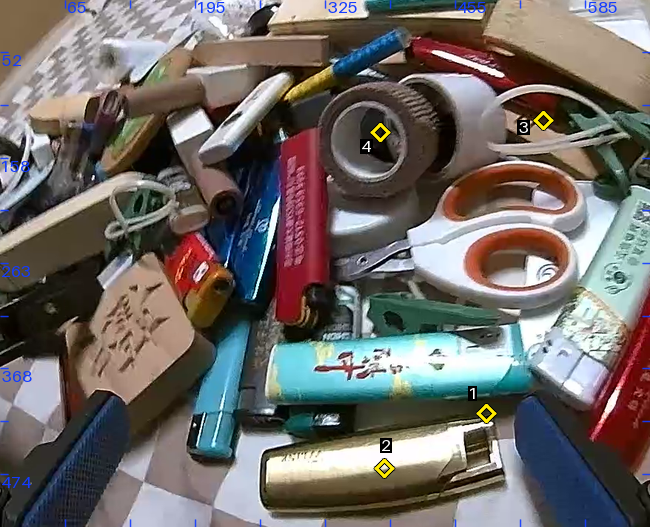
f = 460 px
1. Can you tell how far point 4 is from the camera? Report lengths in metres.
0.173 meters or so.
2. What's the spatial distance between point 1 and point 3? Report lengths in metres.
Roughly 0.121 meters.
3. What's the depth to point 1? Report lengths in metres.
0.126 meters.
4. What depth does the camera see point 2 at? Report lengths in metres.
About 0.120 meters.
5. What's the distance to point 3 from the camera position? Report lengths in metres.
I'd say 0.168 meters.
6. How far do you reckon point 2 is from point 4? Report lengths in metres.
Close to 0.122 meters.
